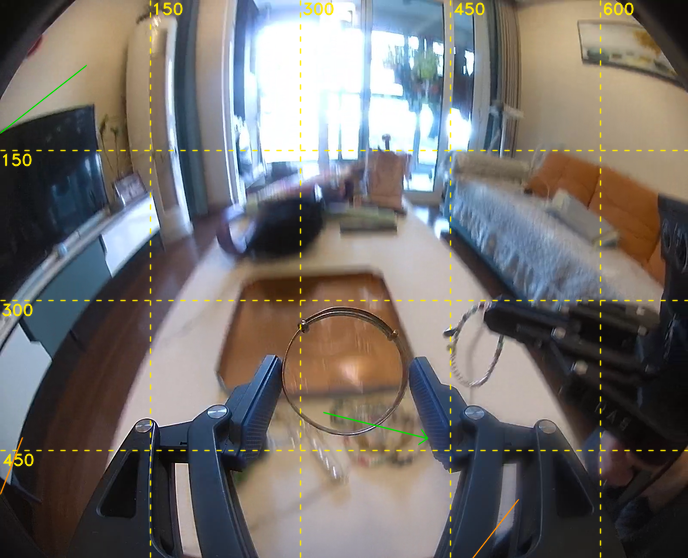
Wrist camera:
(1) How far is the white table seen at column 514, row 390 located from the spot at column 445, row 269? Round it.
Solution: ~0.31 metres
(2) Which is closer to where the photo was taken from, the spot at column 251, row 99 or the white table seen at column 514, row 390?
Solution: The white table seen at column 514, row 390 is nearer the lens.
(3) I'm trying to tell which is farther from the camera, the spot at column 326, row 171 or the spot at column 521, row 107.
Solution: That would be the spot at column 521, row 107.
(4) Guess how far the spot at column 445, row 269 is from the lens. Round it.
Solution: Its depth is about 0.54 metres.
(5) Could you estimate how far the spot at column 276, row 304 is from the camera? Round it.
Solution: Close to 0.43 metres.
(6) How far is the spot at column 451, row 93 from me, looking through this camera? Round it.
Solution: It's about 1.67 metres away.
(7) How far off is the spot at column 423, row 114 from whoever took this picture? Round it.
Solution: Roughly 2.18 metres.
